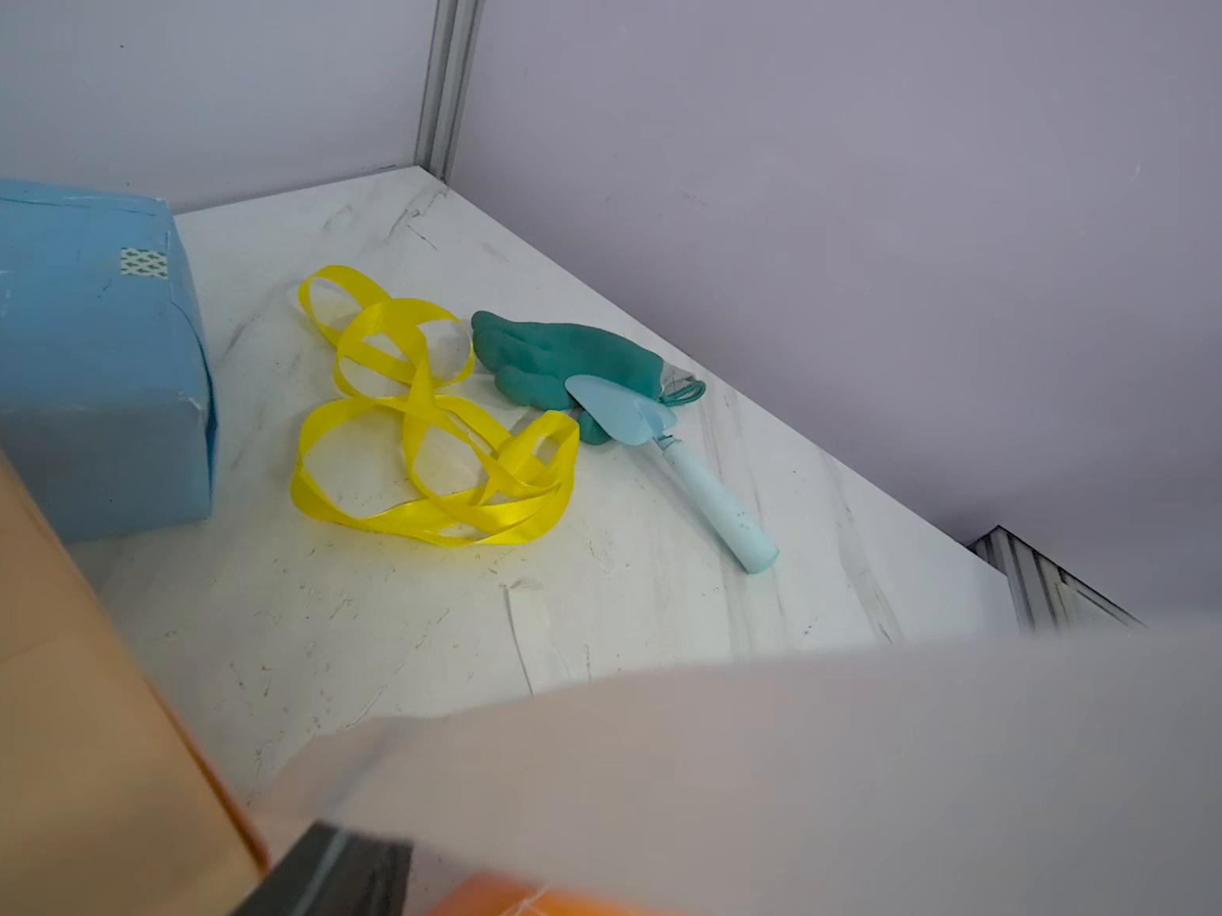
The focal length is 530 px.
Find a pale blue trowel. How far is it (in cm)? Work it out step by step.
Location: (633, 417)
Edge pixels: (592, 375), (776, 557)
Size in the image = √((776 - 592)² + (557 - 375)²) = 259 px
Physical size ≈ 18.9 cm
Distance = focal length × physical size / size in the image = 530 × 18.9 / 259 = 38.7 cm
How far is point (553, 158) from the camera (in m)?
0.566
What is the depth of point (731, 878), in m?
0.154
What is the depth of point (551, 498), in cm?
31.6
